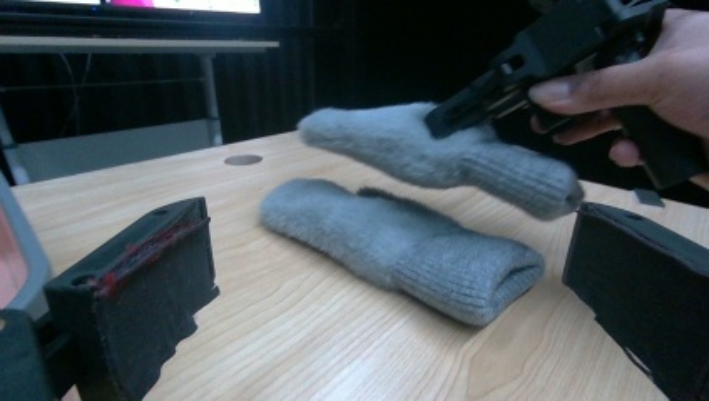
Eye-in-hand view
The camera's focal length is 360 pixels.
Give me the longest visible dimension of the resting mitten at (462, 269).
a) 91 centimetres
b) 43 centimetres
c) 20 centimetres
c)
